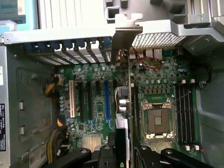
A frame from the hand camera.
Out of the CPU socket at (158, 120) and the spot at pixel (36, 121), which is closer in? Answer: spot at pixel (36, 121)
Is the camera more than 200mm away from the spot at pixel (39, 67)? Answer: Yes.
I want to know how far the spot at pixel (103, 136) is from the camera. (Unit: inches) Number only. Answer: 12.7
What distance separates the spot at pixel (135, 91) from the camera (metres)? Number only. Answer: 0.322
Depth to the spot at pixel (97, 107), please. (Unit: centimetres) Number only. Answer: 32.7
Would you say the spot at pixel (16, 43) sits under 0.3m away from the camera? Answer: Yes.
